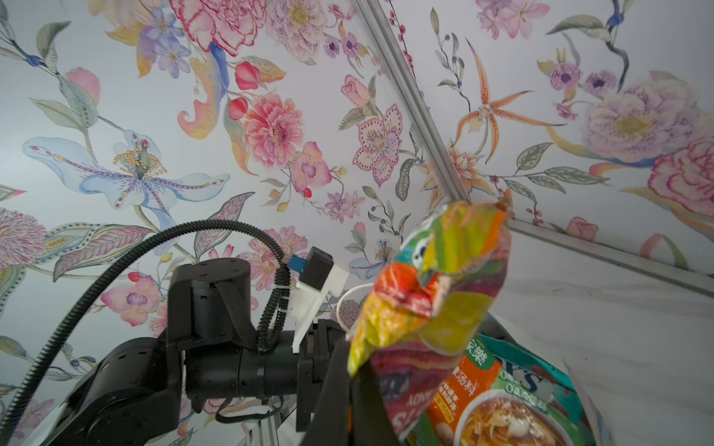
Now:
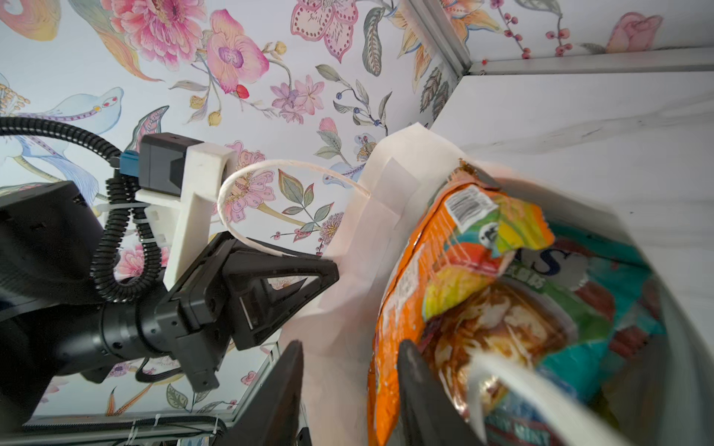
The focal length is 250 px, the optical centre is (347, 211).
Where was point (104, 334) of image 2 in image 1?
[239, 371]
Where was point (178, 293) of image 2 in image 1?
[309, 353]
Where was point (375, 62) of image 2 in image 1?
[403, 191]
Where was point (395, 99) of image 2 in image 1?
[412, 219]
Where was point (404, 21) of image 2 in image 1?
[428, 170]
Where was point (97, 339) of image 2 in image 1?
[234, 374]
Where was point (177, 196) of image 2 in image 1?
[319, 290]
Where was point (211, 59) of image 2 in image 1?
[295, 169]
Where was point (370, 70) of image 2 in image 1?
[398, 196]
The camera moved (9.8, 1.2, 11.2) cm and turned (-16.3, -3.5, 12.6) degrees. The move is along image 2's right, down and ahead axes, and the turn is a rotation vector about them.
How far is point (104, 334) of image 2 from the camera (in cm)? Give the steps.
Match in image 1: (239, 371)
Lens distortion: small, but non-square pixels can throw off triangulation
Depth by eye ≈ 16.5 cm
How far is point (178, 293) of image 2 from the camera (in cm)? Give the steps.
Match in image 1: (309, 353)
Lens distortion: small, but non-square pixels can throw off triangulation
Depth by eye ≈ 14.9 cm
